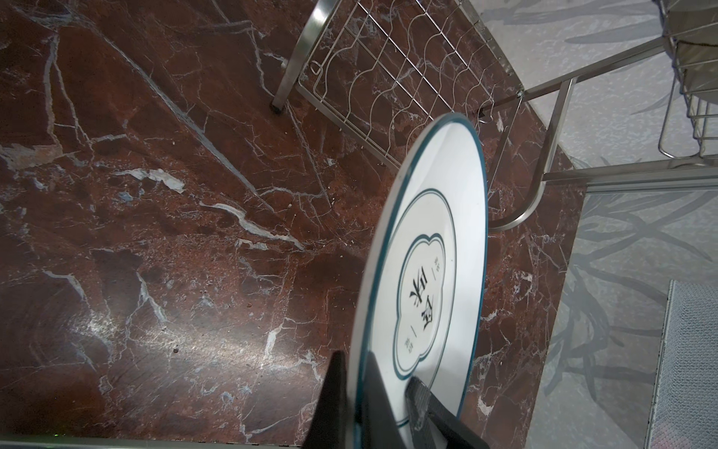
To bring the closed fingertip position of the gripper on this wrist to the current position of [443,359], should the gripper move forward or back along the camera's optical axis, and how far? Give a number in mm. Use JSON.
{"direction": "forward", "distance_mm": 104}

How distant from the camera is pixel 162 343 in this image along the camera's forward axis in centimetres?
25.9

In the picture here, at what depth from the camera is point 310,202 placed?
335 mm

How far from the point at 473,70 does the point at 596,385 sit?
74.9cm

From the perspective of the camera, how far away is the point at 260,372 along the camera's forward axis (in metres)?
0.311

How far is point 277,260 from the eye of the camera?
1.038 ft

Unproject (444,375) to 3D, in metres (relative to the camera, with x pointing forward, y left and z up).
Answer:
(0.196, -0.068, -0.110)

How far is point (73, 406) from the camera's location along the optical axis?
0.229 meters

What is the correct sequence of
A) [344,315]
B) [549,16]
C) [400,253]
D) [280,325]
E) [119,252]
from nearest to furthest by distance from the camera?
[400,253] → [119,252] → [280,325] → [344,315] → [549,16]

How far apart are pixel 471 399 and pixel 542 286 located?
1.069 feet

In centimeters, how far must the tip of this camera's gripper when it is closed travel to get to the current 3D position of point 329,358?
29.4

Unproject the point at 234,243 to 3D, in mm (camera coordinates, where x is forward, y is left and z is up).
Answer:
(292, 142, -21)

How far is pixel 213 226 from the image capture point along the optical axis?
280 mm

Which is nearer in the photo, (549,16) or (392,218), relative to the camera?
(392,218)

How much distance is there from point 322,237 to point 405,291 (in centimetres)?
22.3

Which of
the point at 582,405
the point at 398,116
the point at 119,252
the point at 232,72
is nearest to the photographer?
the point at 119,252

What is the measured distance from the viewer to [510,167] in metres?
0.550

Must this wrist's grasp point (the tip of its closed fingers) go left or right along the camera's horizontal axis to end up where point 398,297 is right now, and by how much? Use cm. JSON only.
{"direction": "right", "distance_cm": 2.1}

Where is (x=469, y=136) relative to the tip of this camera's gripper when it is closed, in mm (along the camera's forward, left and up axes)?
(57, -68, 100)

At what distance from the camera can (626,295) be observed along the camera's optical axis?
0.632 metres

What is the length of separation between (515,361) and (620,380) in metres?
0.243

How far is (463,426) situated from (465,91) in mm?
486

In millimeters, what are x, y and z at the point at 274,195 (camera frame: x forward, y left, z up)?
(312, 103, 32)

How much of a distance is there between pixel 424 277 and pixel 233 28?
1.063 feet

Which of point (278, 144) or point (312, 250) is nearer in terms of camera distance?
point (278, 144)

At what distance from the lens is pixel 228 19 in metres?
0.280

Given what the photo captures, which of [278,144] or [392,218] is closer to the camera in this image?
[392,218]
